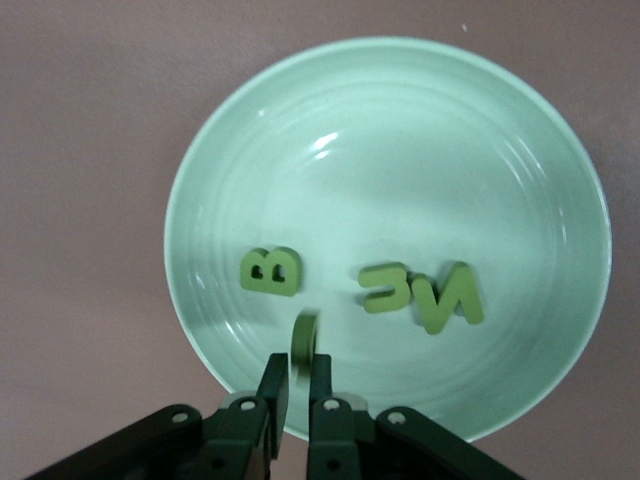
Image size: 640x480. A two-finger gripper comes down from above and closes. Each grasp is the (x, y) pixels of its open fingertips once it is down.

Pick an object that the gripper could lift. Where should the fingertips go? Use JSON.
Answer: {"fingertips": [[272, 225], [272, 308]]}

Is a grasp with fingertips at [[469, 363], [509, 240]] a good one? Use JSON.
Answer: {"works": false, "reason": "slips"}

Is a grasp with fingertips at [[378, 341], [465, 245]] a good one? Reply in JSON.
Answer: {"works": false, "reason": "slips"}

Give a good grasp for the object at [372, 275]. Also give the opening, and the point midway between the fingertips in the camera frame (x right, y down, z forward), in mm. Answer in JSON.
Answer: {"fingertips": [[420, 347], [421, 241]], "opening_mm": 58, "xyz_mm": [50, 27, 197]}

